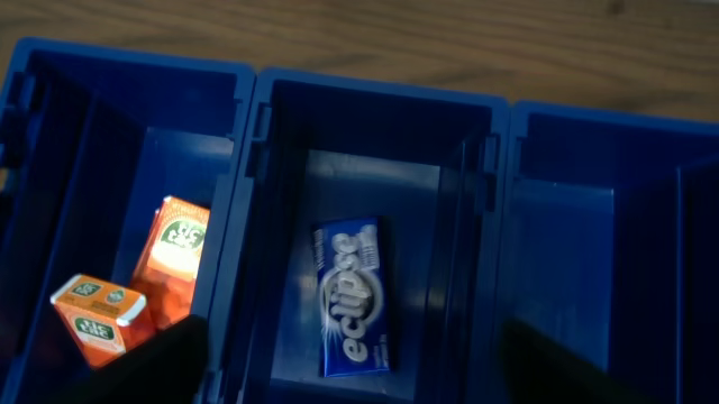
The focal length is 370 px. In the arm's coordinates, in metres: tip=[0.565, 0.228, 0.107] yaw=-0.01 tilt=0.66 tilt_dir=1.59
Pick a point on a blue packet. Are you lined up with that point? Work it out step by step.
Blue packet: at (354, 294)
Where the gripper would land if it went straight down: (362, 294)
Gap right in the image ≈ -0.004 m
Gap up in the image ≈ -0.001 m
Image right, in the arm's axes = (cos(yaw), sin(yaw)) = (cos(-0.01), sin(-0.01)) = (1.000, -0.010)
Image up, in the arm's axes = (-sin(yaw), cos(yaw)) = (0.010, 1.000)
Move = gap right × image right + gap up × image up = -0.004 × (1.000, -0.010) + (-0.001) × (0.010, 1.000) = (-0.004, -0.001) m
New position = tip + move = (0.565, 0.228) + (-0.004, -0.001) = (0.561, 0.227) m
Distance to move = √((-0.004)² + (-0.001)²) = 0.004 m
Lined up (within 0.02 m)? 0.004 < 0.02, so yes
